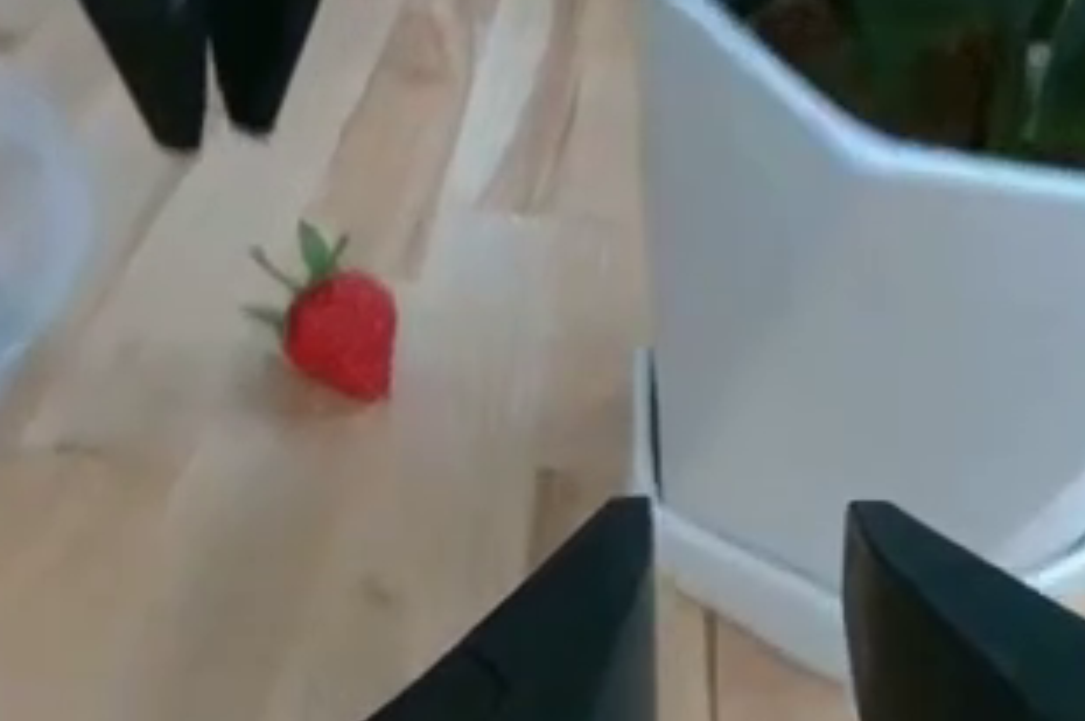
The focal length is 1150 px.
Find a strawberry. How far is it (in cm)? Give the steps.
Location: (337, 320)
Opposite edges: (284, 352), (372, 277)
Apparent span = sqrt((372 - 284)**2 + (352 - 277)**2) = 116 px
Real span ~ 3.1 cm
Depth = focal length * real span / apparent span = 1150 * 3.1 / 116 = 30.7 cm
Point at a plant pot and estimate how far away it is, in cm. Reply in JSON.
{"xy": [936, 309], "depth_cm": 19.6}
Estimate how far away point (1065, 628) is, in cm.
7.9
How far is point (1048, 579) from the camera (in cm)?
26.5
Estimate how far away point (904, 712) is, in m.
0.092
